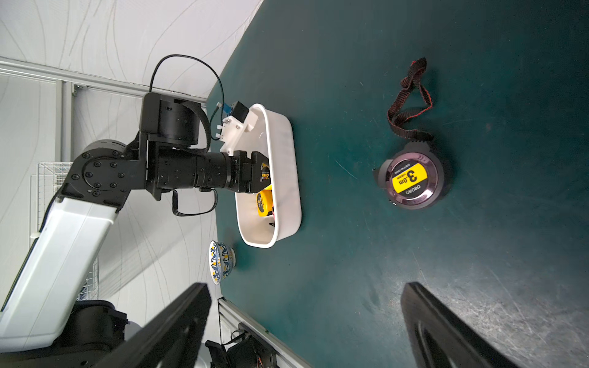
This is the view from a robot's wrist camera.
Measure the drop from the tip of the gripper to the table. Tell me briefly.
To bring its tips level with the table, the hand must descend 186 mm.
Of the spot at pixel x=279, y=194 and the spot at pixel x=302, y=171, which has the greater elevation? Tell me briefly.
The one that's higher is the spot at pixel x=279, y=194.
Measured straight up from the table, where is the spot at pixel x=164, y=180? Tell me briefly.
The spot at pixel x=164, y=180 is 211 mm above the table.
